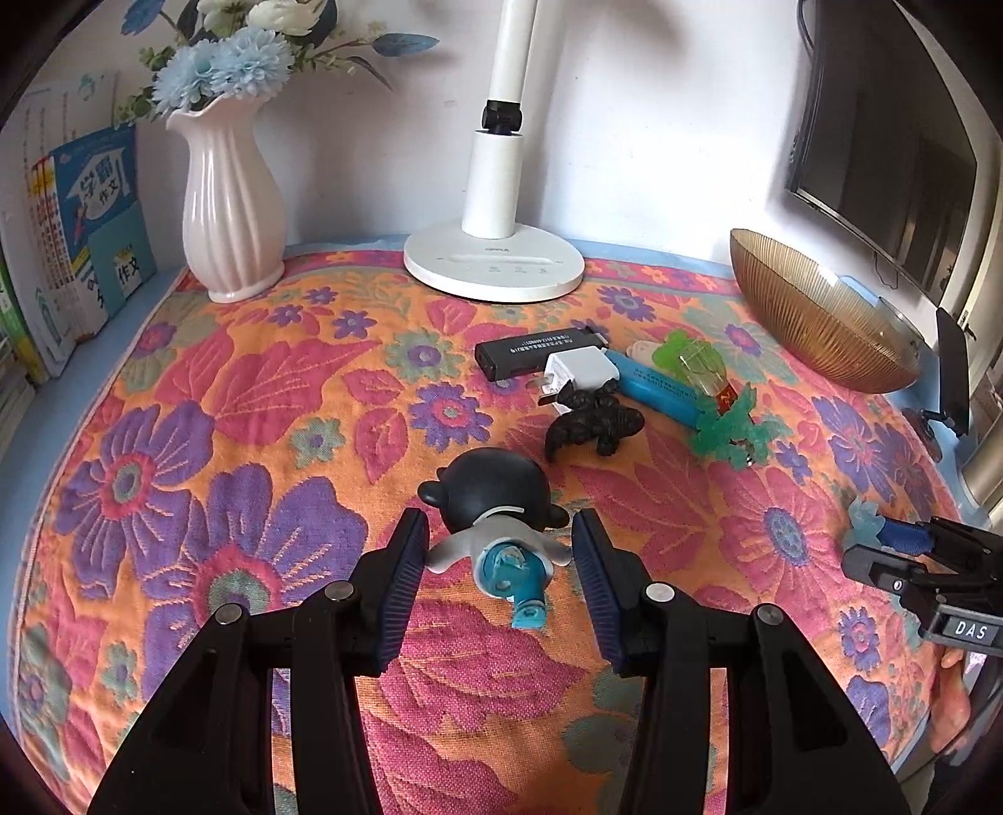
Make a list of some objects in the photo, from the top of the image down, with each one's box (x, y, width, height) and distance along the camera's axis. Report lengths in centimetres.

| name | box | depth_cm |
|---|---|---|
| white desk lamp | [404, 0, 180, 303] | 29.6 |
| white ceramic vase | [167, 97, 119, 206] | 20.6 |
| black rectangular box | [475, 328, 133, 54] | 20.7 |
| green plastic toy | [652, 329, 42, 56] | 21.4 |
| white plastic charger | [541, 347, 80, 67] | 18.6 |
| blue plastic lighter | [604, 349, 96, 80] | 20.4 |
| black toy figure | [545, 379, 100, 83] | 17.3 |
| green plastic toy | [691, 384, 91, 86] | 17.3 |
| black toy figure | [418, 448, 153, 181] | 10.5 |

